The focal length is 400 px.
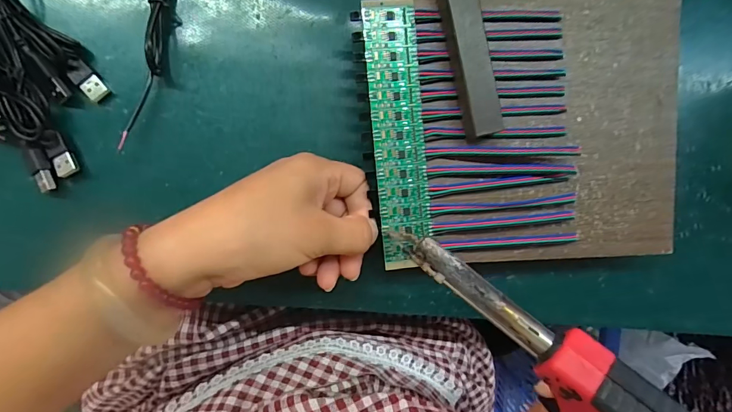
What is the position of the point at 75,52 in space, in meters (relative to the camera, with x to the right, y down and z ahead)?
(-0.179, -0.094, 0.250)

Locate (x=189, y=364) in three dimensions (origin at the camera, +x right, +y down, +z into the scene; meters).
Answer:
(-0.145, 0.131, 0.327)

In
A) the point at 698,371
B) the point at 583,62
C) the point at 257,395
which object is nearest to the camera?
the point at 583,62

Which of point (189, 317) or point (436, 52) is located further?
point (189, 317)

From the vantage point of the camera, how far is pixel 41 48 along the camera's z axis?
237 millimetres

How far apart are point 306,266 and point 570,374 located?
0.150m

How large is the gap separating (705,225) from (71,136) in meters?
0.465

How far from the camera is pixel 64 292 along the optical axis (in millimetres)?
186

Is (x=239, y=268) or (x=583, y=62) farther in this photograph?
(x=583, y=62)

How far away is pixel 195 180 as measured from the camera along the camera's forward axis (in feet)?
0.878

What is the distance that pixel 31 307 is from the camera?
0.187 metres

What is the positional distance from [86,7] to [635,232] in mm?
388

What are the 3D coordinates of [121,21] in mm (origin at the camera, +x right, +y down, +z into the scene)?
(-156, -118, 260)

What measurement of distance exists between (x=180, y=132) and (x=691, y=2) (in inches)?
15.20

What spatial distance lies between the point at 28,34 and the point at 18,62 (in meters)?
0.021

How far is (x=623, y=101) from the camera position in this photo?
0.270 metres

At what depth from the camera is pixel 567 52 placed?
262mm

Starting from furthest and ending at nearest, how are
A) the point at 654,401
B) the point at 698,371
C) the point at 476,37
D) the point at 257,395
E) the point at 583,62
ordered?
the point at 698,371
the point at 257,395
the point at 583,62
the point at 476,37
the point at 654,401

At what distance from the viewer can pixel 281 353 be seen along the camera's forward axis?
32.0 centimetres

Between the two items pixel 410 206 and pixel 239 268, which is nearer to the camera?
pixel 239 268

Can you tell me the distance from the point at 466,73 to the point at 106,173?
0.235 metres

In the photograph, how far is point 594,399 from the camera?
18.1cm

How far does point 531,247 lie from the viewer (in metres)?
0.267
